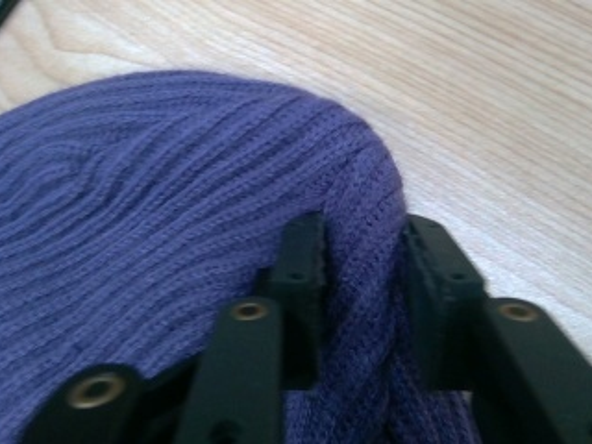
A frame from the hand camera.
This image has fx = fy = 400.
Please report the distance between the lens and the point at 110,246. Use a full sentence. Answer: The point at 110,246 has a depth from the camera of 104 millimetres.
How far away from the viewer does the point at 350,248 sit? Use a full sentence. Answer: The image puts the point at 350,248 at a depth of 91 millimetres.
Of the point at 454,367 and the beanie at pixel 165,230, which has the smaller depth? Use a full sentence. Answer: Between the beanie at pixel 165,230 and the point at 454,367, the nearer to the camera turns out to be the point at 454,367.
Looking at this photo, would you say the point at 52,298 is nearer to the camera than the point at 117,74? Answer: yes
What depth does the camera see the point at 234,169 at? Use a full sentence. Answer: The point at 234,169 is at a depth of 100 millimetres.
